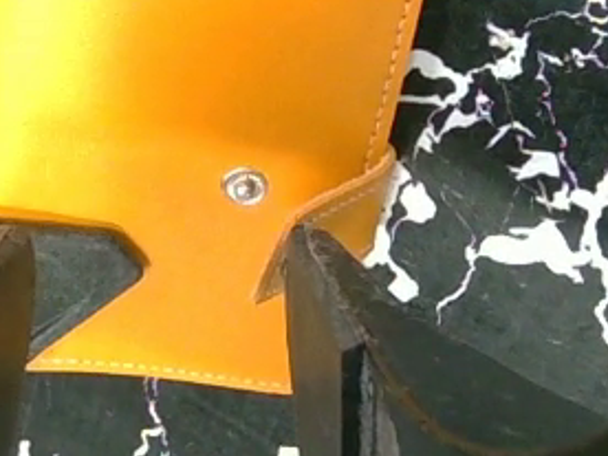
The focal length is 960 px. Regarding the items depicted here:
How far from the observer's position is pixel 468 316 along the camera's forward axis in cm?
19.8

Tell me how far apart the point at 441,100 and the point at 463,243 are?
0.030 metres

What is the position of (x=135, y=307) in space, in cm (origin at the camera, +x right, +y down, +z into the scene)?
(-3.5, 1.6, 19.8)

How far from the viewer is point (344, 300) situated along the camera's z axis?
109 mm

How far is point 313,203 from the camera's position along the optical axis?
0.584 feet

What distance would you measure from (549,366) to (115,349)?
0.088 m

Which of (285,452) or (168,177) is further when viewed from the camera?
(285,452)

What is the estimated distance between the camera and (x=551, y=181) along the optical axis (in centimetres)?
17.7

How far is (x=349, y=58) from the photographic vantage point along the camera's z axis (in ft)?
0.557

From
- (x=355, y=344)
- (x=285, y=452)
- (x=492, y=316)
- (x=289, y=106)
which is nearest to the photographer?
(x=355, y=344)

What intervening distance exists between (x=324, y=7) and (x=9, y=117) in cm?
6.2

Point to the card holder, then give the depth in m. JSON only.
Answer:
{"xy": [172, 82], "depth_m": 0.170}

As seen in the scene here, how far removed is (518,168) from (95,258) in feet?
0.270

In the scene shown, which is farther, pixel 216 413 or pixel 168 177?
pixel 216 413

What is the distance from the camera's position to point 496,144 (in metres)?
0.179

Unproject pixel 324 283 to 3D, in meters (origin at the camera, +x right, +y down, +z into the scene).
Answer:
(0.002, 0.006, 0.115)

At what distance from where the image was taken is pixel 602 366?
19.0cm

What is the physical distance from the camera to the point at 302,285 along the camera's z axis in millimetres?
123
